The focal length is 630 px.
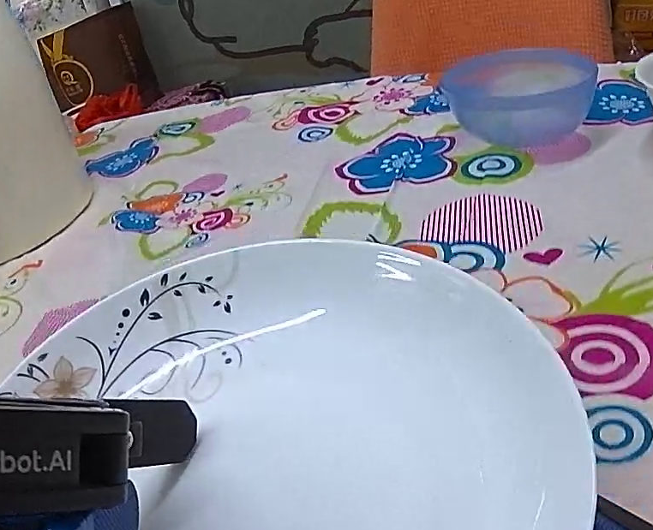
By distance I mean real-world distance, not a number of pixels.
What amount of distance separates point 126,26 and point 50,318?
148.4 cm

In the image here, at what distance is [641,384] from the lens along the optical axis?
0.665ft

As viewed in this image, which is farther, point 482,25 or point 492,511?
point 482,25

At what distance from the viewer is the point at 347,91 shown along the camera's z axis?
0.548 m

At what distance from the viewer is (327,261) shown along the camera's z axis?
183 mm

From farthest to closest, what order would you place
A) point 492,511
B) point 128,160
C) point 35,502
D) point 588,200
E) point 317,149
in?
point 128,160
point 317,149
point 588,200
point 492,511
point 35,502

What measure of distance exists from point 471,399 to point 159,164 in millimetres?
417

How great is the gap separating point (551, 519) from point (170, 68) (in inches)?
71.36

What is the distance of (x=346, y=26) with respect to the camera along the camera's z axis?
1515 mm

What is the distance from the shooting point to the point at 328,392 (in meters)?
0.170

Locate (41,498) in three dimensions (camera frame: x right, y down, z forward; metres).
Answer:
(-0.048, 0.038, 0.095)

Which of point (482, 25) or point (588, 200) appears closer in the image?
point (588, 200)

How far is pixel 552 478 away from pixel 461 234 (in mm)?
202

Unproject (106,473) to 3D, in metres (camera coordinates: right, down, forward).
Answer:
(-0.041, 0.038, 0.109)

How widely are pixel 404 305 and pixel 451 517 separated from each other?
61 millimetres

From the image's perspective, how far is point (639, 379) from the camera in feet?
0.672

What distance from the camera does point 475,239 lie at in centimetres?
30.5

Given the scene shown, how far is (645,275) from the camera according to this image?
0.251m

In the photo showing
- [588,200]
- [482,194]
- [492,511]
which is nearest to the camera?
[492,511]

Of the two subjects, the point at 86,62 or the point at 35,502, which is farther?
the point at 86,62

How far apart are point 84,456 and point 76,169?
41.5cm

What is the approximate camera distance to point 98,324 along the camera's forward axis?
18.5 centimetres

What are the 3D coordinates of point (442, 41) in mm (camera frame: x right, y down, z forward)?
(169, -335, 903)
